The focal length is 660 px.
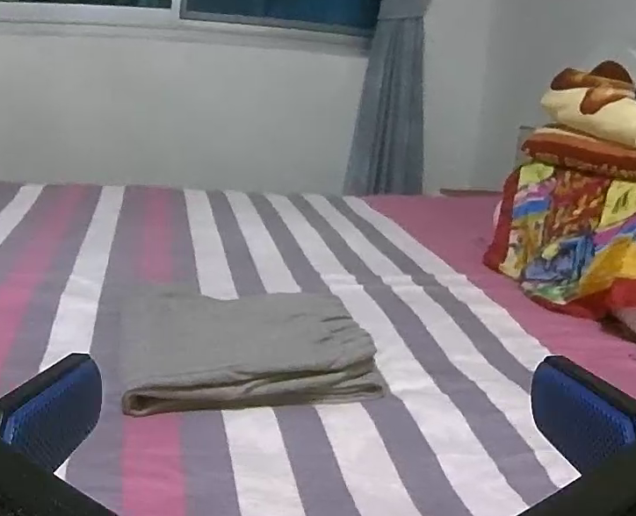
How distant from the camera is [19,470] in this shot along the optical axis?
7.6 cm

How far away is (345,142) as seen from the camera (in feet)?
8.443

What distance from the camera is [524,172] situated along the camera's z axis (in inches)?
53.28

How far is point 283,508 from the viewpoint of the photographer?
1.771 ft

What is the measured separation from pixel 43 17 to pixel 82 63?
0.238m

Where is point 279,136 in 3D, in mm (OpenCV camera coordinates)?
(-147, -464, 2493)

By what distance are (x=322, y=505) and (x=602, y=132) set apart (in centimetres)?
86.9

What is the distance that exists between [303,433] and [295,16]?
210.3cm

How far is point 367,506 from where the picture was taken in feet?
1.827

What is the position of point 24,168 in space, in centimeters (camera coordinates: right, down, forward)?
(-108.3, -31.2, 224.4)

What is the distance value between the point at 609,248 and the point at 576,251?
9.3 centimetres

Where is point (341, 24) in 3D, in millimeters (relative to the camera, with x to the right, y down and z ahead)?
(91, -922, 2494)

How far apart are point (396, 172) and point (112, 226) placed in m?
1.451

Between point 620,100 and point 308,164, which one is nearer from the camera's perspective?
point 620,100

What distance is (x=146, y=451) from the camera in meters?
0.592

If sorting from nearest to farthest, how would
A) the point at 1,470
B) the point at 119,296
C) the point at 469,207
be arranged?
the point at 1,470, the point at 119,296, the point at 469,207

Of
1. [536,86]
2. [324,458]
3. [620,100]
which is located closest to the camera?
[324,458]

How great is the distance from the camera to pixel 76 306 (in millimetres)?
895

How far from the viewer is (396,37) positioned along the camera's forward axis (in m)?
2.406

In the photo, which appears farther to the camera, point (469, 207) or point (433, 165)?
point (433, 165)

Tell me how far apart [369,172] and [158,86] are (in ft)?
2.827

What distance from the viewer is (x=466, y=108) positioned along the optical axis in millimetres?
2664

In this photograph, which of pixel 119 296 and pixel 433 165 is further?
pixel 433 165
